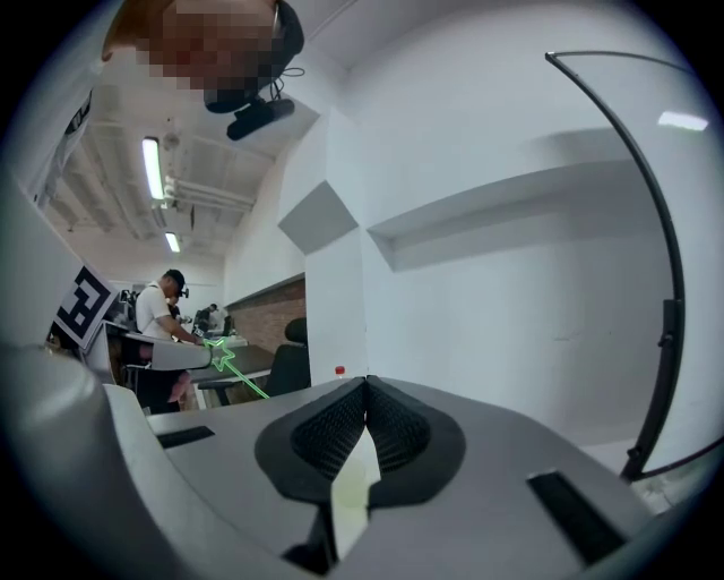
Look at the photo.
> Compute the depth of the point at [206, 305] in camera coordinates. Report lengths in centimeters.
383.6
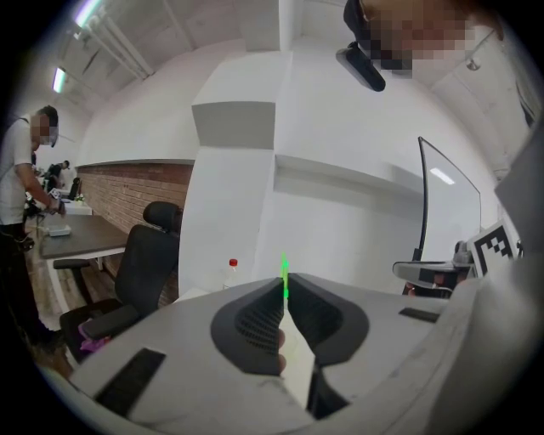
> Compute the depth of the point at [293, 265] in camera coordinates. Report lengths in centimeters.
70.8
